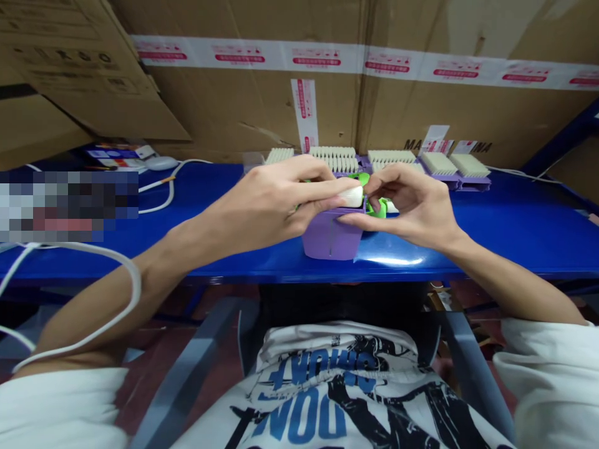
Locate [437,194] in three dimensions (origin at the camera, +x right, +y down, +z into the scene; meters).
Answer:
(0.121, -0.036, 0.151)

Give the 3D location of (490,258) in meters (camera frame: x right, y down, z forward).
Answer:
(0.205, 0.049, 0.170)

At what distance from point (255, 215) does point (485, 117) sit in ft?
1.791

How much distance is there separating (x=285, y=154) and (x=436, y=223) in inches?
15.93

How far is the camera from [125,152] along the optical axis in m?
0.538

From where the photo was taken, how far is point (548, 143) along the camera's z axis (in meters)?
0.357

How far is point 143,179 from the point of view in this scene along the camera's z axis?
56.5 centimetres

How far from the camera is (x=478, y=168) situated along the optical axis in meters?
0.355

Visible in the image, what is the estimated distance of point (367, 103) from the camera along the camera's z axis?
1.249ft

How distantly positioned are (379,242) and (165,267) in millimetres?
318

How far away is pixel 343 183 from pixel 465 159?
1.461ft

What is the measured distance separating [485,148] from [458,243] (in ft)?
1.590

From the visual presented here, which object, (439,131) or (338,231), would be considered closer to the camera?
(338,231)

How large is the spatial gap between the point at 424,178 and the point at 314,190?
9.8cm

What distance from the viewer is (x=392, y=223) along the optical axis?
171 millimetres

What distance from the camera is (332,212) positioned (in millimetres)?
193

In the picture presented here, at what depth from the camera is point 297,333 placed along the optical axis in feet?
1.333

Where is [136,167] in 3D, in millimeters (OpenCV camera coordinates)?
(-373, -180, 560)

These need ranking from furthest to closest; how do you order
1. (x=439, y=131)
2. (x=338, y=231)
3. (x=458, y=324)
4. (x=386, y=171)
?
(x=439, y=131)
(x=458, y=324)
(x=338, y=231)
(x=386, y=171)

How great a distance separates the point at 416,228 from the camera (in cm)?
16.6

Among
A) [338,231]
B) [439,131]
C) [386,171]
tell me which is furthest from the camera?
[439,131]

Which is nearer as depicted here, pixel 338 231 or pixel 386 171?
pixel 386 171
